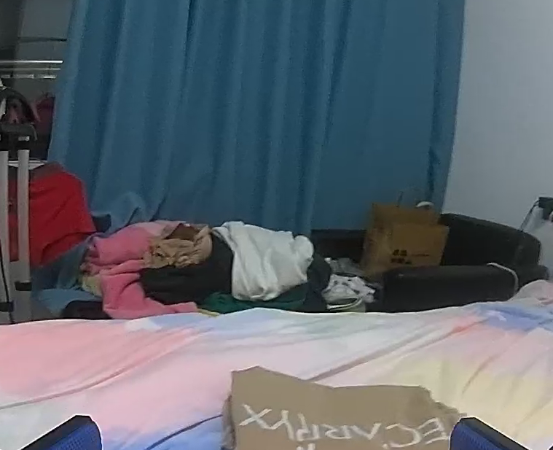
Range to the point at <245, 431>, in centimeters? 54 centimeters
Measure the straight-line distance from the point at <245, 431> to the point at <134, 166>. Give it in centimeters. 141 centimeters
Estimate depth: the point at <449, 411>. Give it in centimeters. 63 centimeters
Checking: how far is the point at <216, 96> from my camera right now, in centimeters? 190 centimeters
